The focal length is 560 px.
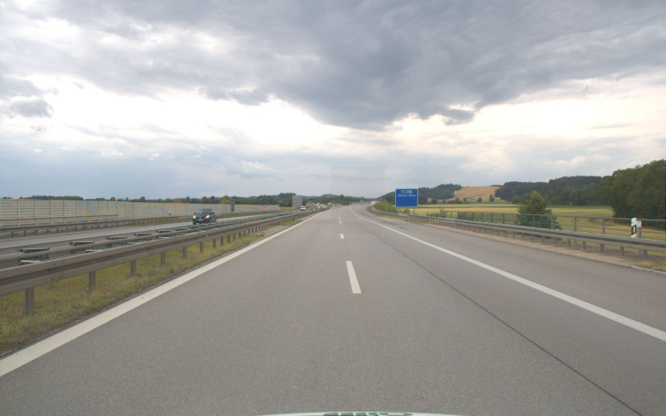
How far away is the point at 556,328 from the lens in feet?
24.1

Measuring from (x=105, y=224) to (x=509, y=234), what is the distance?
103 ft

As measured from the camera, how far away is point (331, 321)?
7587 mm

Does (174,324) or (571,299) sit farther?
(571,299)

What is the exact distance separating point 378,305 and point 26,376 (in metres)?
5.13

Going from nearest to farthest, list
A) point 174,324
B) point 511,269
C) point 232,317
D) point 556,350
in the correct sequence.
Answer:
point 556,350 < point 174,324 < point 232,317 < point 511,269

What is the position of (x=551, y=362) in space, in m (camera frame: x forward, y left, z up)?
(5.73, -2.17, -1.54)

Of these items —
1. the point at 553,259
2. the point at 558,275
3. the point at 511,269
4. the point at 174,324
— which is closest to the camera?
the point at 174,324

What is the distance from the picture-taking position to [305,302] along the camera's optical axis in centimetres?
905

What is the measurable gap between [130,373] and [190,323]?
221 cm

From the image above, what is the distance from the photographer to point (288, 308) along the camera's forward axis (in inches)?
337

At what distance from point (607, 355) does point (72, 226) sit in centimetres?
3950

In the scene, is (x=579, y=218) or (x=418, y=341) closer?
(x=418, y=341)

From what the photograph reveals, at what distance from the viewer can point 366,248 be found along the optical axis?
70.2ft

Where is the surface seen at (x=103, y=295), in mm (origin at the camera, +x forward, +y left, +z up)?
(9168, 3852, -1418)

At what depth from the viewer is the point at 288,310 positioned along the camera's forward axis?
834 centimetres

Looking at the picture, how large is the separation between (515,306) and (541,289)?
7.50ft

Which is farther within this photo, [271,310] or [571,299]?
[571,299]

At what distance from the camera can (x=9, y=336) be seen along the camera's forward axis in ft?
20.5

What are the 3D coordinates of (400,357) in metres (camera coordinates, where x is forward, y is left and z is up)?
(5.78, -0.64, -1.50)

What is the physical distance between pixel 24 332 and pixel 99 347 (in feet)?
3.69

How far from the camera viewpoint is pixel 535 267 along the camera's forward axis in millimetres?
15105

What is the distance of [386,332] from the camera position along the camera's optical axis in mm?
6892
